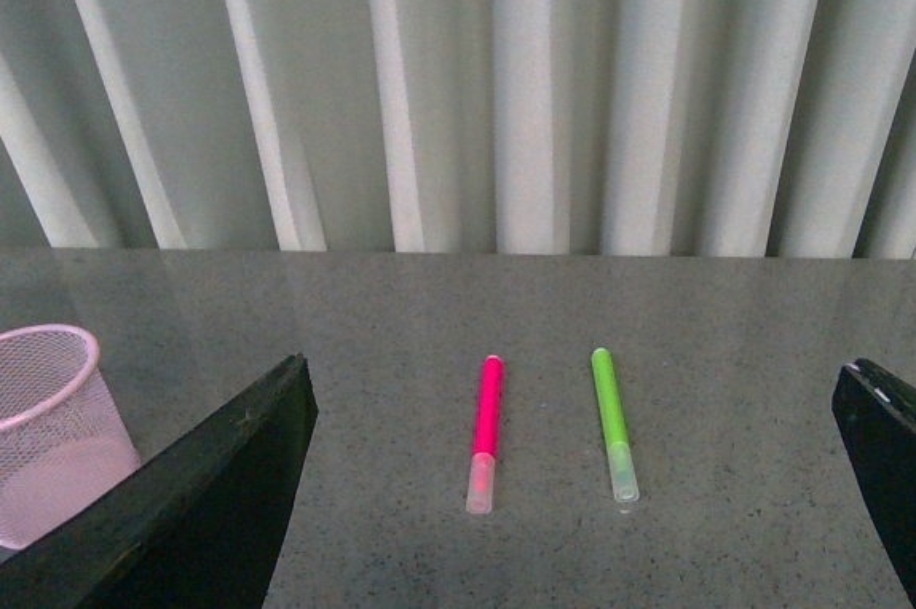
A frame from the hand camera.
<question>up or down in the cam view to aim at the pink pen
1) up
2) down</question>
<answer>2</answer>
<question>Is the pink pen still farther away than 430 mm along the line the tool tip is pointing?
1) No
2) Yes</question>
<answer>1</answer>
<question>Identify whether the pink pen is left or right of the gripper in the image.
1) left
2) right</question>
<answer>1</answer>
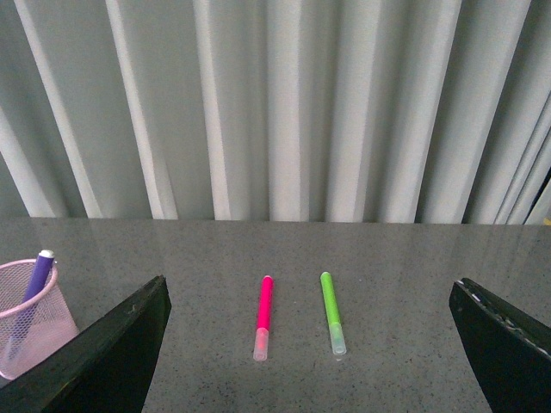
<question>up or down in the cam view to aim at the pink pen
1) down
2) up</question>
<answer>1</answer>
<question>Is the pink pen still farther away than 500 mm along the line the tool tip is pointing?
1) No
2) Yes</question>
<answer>1</answer>
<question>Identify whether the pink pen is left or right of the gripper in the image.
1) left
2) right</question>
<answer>1</answer>
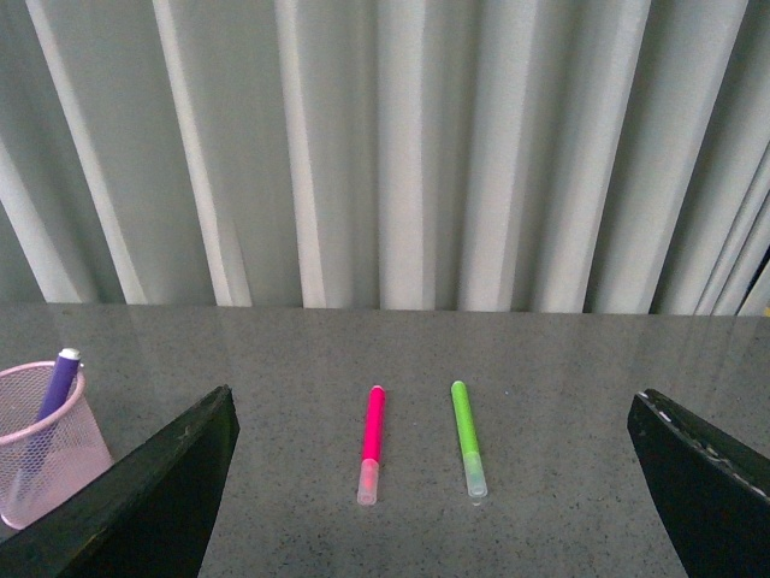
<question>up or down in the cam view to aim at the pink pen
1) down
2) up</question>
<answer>1</answer>
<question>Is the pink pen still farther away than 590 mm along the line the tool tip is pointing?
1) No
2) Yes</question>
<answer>1</answer>
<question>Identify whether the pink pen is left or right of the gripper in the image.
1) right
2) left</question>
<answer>2</answer>
